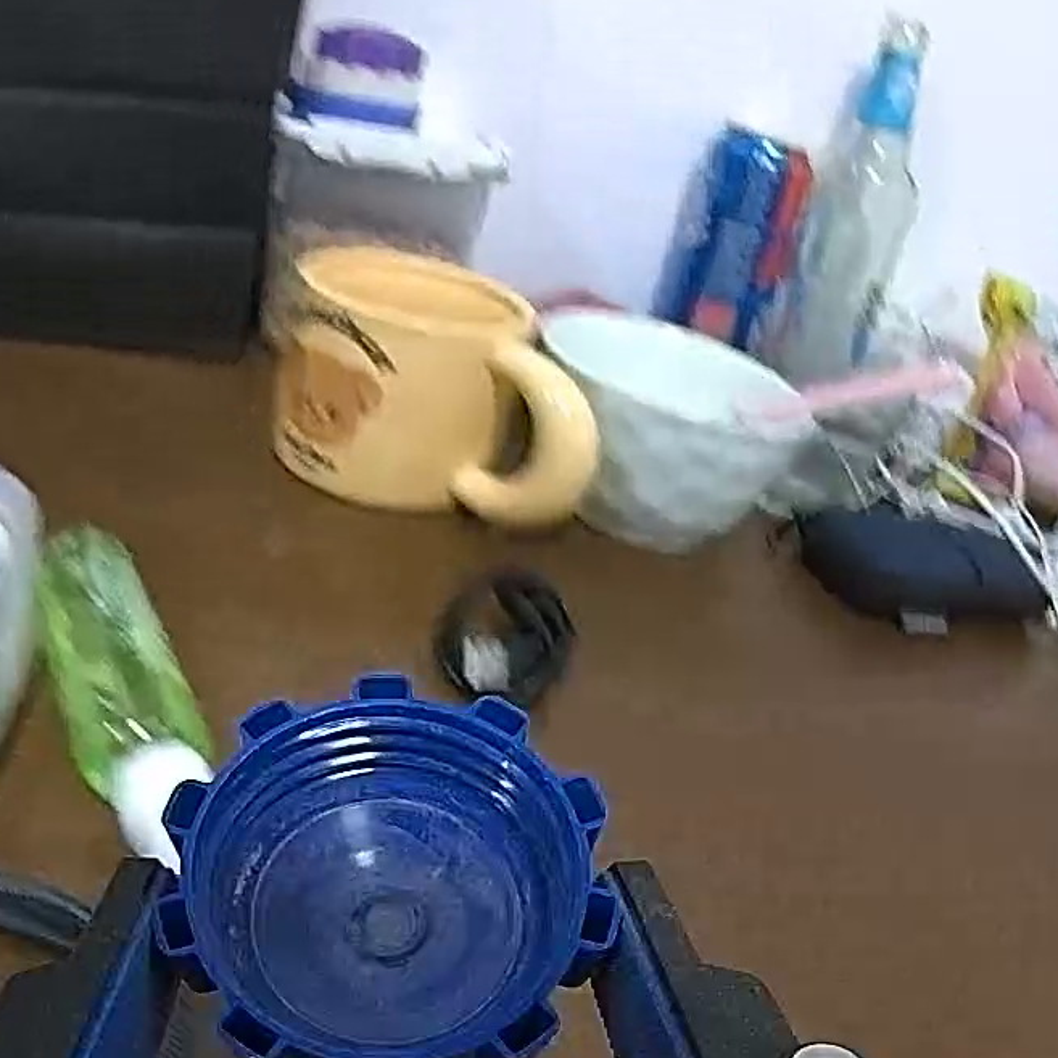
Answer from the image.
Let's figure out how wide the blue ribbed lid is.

about 4.7 cm

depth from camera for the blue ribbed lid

about 10.6 cm

